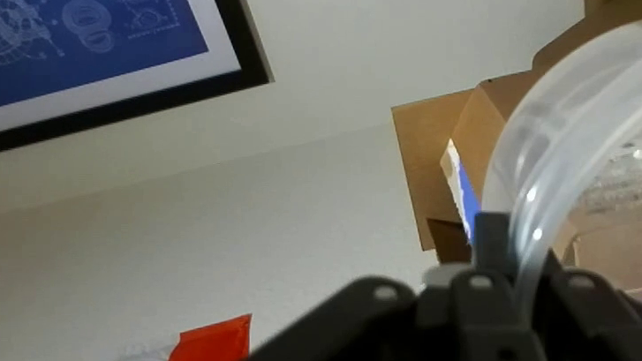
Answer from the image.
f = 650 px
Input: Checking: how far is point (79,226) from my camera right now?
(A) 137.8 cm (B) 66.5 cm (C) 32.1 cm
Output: (A) 137.8 cm
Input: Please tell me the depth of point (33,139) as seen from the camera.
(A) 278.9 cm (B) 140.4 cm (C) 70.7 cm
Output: (B) 140.4 cm
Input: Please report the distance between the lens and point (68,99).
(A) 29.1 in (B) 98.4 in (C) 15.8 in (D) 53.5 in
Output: (D) 53.5 in
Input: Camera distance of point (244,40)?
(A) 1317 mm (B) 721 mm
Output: (A) 1317 mm
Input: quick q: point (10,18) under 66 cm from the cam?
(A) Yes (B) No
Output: (B) No
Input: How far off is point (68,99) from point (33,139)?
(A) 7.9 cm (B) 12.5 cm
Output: (B) 12.5 cm
